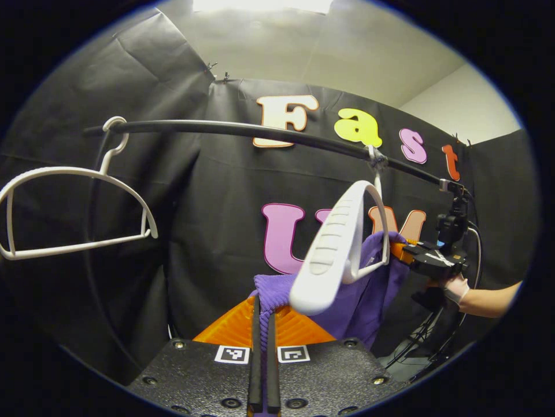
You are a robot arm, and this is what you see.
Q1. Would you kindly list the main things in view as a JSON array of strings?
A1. ["clothes hangers", "rail", "cloth", "gripper fingers", "square markers", "decorative letters", "backdrop", "person's arm", "cables"]

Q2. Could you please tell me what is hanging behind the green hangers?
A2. The hangers are white, not green.

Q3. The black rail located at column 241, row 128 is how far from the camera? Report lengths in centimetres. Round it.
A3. 19 cm.

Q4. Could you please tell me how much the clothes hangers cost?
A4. I can't tell what the hangers cost from this photo.

